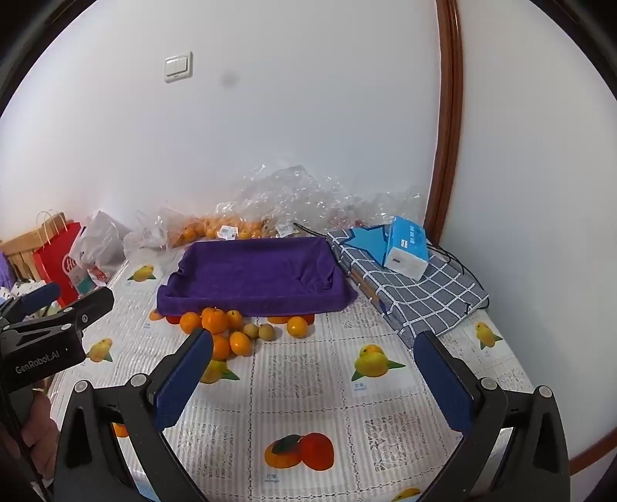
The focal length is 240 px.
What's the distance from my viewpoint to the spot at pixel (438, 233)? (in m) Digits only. 0.735
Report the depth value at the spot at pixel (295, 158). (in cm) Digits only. 62.7
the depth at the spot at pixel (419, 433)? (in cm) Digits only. 22.8
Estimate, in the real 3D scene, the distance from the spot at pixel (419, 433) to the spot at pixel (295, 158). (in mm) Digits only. 679
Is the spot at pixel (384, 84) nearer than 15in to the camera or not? no
